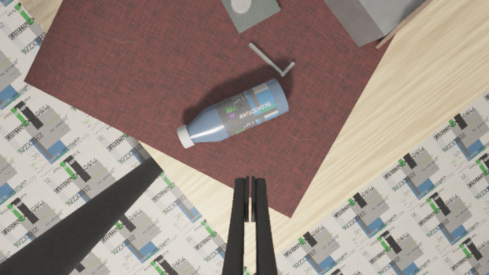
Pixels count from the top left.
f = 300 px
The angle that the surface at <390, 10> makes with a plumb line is 90°.
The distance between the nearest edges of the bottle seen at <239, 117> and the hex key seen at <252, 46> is 0.6 inches.
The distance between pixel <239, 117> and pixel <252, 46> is 4.3 inches.
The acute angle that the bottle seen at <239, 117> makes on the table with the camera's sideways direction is 23°.
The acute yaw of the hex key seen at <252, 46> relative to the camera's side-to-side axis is 42°.
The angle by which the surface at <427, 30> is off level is 0°.
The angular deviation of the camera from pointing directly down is 7°.
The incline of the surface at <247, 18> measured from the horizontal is 0°.
